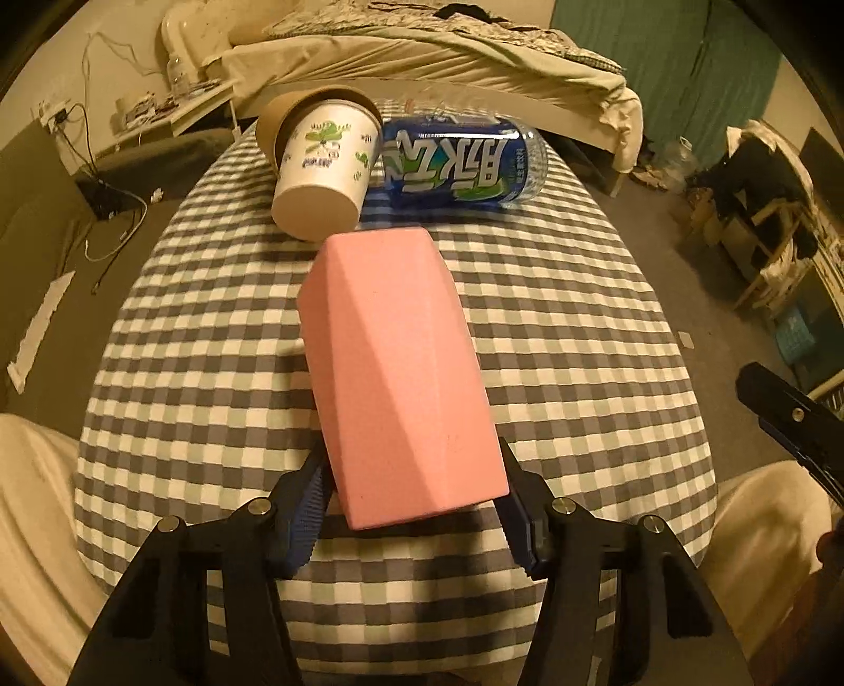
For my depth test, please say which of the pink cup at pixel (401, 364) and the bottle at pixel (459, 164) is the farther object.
The bottle.
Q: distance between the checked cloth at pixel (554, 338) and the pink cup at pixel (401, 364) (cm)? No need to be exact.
11 cm.
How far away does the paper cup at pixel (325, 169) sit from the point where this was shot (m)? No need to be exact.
0.15 m.
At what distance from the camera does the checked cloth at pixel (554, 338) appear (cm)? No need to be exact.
17 cm.
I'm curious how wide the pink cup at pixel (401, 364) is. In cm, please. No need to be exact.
5 cm.
